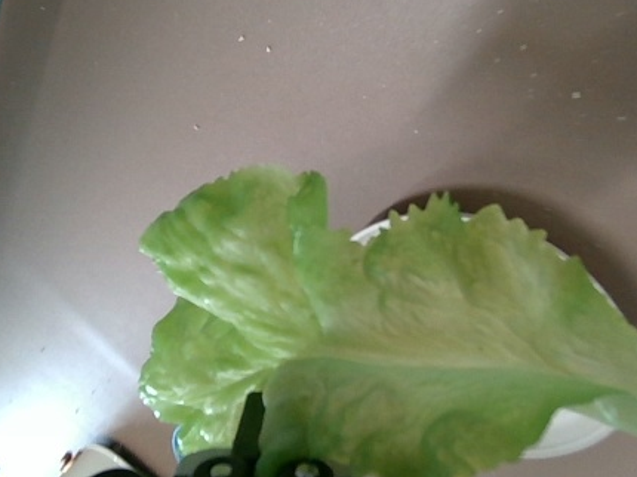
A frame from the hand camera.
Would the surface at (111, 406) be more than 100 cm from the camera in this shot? No.
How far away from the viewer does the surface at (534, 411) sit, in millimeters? 116 mm.
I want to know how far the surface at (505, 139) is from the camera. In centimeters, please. 30.1 cm.
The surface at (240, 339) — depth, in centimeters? 13.1 cm.
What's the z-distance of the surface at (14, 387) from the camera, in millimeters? 898 mm.
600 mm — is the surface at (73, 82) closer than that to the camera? Yes.
